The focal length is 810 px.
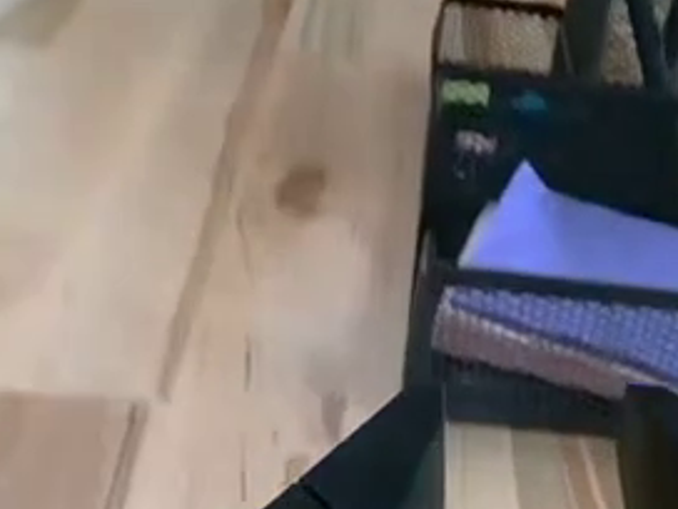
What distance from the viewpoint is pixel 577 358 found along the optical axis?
0.204 m

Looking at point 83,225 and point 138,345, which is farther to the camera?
point 83,225

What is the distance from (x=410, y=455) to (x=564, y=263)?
172 mm

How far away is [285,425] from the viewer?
0.689 ft

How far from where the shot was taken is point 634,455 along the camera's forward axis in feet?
0.293

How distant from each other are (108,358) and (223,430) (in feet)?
0.133

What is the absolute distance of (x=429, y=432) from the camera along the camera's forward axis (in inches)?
3.41

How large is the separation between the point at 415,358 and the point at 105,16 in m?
0.262

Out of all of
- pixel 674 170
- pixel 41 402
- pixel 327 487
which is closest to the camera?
pixel 327 487

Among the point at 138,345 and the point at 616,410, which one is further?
the point at 138,345

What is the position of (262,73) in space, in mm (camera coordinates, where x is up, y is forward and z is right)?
(78, 361, -31)

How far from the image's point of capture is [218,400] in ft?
0.710

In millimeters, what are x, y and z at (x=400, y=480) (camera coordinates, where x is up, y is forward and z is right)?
(-21, 74, 6)

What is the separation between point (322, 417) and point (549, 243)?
0.297ft

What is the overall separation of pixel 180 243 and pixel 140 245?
0.039 ft

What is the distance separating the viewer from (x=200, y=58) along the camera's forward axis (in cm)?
36.8

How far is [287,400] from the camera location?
21.7 cm

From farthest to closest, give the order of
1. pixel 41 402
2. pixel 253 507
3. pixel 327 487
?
pixel 41 402 → pixel 253 507 → pixel 327 487

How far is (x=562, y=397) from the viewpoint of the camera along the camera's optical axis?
8.31 inches

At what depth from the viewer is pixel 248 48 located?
38.0 cm

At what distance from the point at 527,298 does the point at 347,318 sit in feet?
0.220

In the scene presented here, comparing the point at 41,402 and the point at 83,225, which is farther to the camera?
the point at 83,225

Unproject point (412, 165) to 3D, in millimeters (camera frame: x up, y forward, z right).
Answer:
(34, 310, 29)
